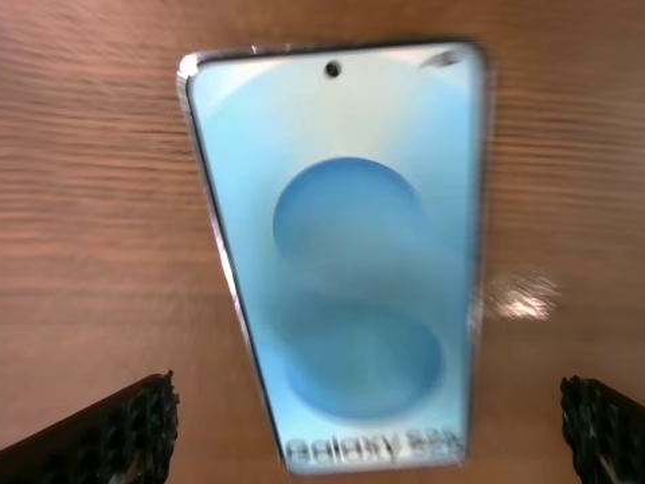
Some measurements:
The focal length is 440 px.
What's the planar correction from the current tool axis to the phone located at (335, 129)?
1.0 centimeters to the left and 5.1 centimeters up.
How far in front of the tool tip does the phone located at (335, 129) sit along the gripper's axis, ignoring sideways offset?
3.5 centimeters.
